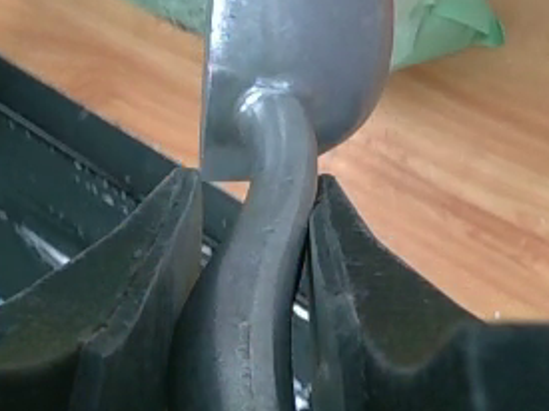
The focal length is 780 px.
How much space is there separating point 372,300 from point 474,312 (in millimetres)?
394

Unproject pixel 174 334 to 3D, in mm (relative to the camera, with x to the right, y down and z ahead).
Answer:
(-14, 18, 112)

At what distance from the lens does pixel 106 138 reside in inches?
22.29

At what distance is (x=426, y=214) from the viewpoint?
1.556 ft

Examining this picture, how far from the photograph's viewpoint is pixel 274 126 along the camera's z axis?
0.141 m

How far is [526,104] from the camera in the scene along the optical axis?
17.80 inches

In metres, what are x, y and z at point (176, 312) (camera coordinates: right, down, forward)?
(-0.014, 0.015, 0.115)

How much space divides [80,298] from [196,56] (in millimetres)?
462

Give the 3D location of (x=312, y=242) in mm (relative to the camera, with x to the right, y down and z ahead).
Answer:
(6, 5, 123)

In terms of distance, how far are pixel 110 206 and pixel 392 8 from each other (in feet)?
1.394

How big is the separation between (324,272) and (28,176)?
0.524 m

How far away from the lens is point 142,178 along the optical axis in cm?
55.5

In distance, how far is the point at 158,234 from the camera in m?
0.111

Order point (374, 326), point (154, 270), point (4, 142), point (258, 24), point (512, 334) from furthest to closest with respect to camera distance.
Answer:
point (4, 142), point (258, 24), point (154, 270), point (374, 326), point (512, 334)

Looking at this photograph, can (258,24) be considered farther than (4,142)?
No

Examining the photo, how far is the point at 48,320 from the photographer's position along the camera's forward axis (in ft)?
0.266

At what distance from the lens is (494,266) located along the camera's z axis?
46.0 cm

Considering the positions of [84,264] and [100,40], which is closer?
[84,264]

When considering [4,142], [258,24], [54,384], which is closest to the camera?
[54,384]

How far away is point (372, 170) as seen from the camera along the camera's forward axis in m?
0.487

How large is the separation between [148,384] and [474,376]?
0.065 m

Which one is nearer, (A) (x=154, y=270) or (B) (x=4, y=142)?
(A) (x=154, y=270)

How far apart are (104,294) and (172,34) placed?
474 millimetres
